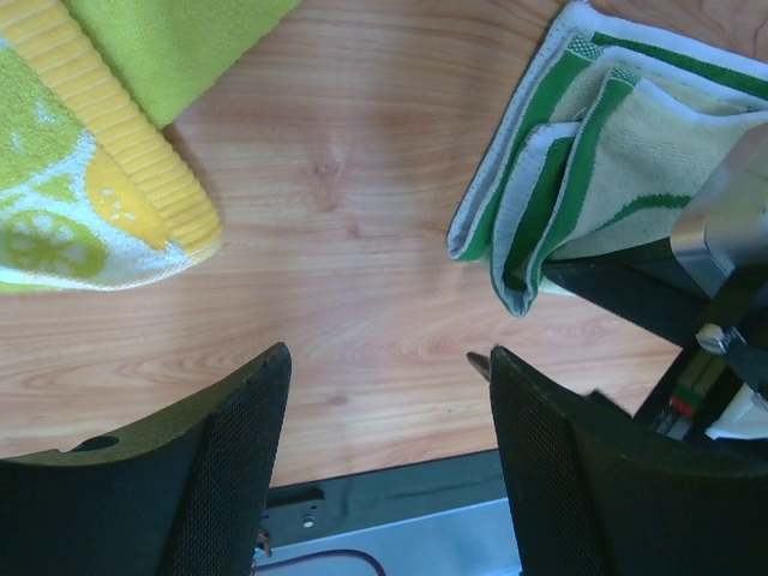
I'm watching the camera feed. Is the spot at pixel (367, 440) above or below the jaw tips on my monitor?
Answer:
Below
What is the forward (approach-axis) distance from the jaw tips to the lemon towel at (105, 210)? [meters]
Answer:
0.051 meters
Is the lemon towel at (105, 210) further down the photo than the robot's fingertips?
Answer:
No
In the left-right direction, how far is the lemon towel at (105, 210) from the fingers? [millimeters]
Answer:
Left by 105 millimeters
